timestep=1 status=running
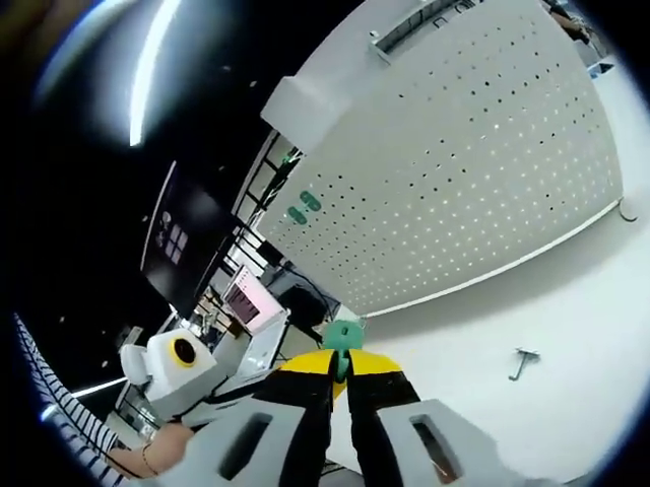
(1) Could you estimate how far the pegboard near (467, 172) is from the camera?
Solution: 239 mm.
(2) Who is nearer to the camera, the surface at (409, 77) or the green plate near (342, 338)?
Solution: The green plate near (342, 338).
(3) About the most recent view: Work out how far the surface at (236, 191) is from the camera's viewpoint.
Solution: 4236 mm.
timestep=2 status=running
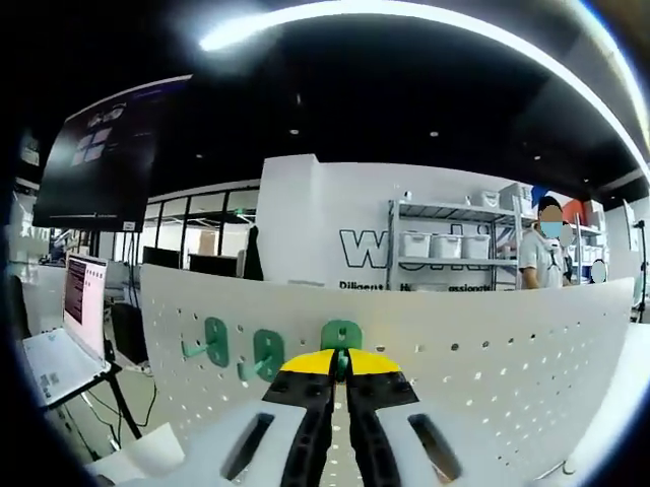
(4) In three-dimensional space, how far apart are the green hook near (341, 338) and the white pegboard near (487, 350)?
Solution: 106 mm.
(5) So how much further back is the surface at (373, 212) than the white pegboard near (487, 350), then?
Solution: 2600 mm.
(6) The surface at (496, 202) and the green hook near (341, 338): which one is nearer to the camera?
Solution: The green hook near (341, 338).
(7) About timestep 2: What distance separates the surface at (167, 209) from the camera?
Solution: 3645 mm.
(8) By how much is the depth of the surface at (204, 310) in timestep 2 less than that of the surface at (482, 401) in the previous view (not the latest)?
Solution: 32 mm.
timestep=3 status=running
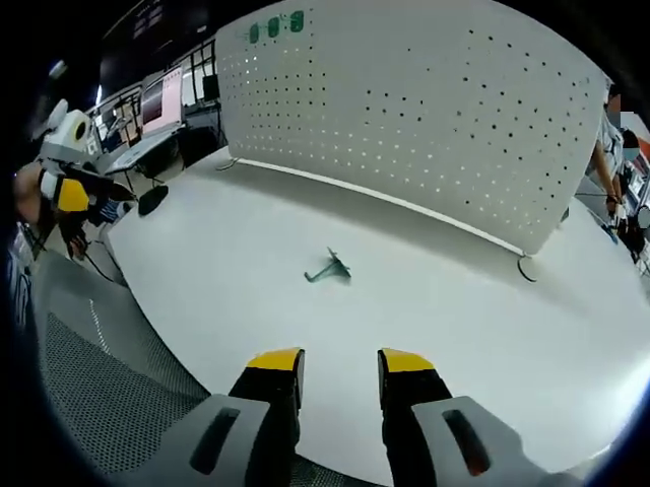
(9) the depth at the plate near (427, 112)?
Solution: 229 mm.
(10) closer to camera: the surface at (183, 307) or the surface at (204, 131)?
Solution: The surface at (183, 307).
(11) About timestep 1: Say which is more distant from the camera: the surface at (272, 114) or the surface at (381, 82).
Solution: The surface at (272, 114).
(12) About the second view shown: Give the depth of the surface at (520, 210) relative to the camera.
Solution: 1847 mm.
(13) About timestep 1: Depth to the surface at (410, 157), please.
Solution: 260 mm.
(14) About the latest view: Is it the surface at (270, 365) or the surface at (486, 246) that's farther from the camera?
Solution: The surface at (486, 246).
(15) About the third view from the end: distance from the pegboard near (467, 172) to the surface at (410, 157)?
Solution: 82 mm.
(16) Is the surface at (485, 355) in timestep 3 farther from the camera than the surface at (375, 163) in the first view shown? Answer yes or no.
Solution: No.
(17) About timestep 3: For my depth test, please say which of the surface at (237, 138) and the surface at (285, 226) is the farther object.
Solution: The surface at (237, 138).
